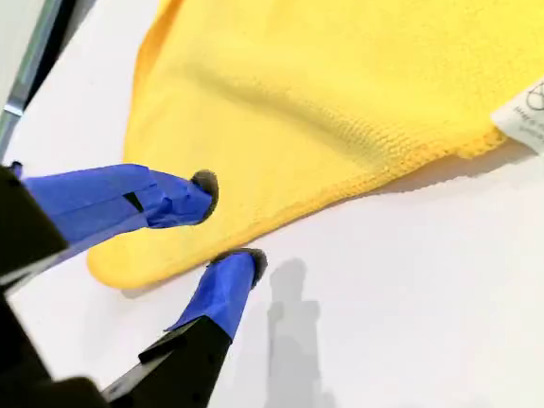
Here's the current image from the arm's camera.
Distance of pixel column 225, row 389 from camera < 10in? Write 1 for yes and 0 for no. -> 1
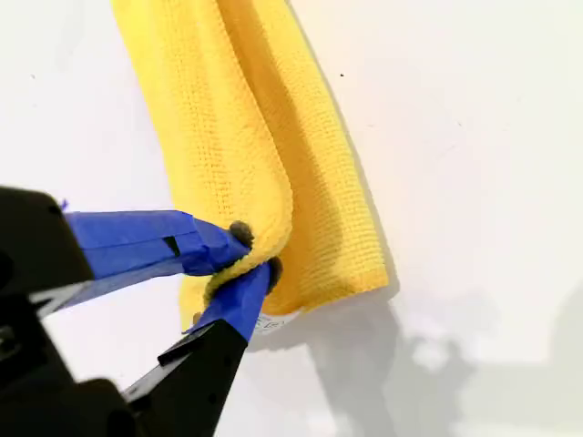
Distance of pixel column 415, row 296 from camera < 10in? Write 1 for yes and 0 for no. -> 1
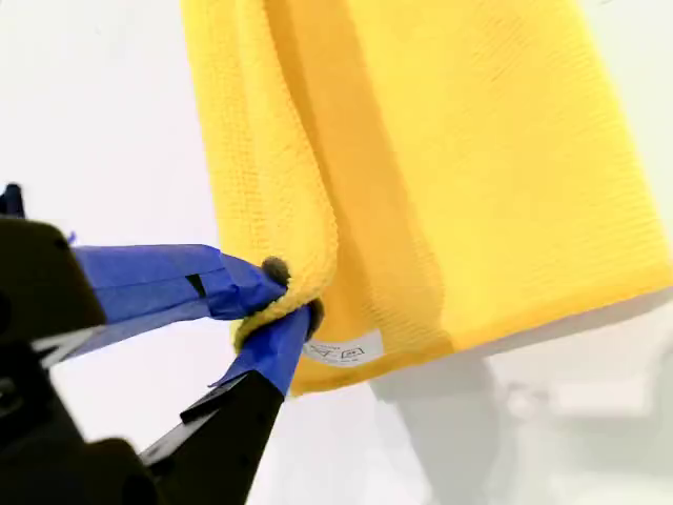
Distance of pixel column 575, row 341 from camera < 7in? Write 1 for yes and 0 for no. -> 1
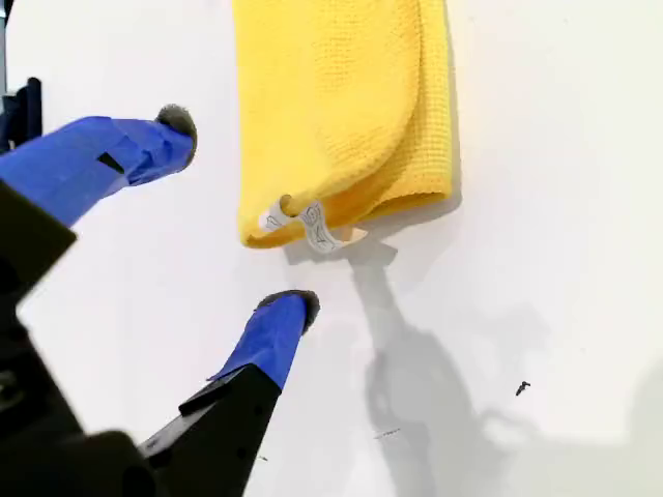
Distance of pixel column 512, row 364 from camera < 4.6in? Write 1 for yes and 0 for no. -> 0
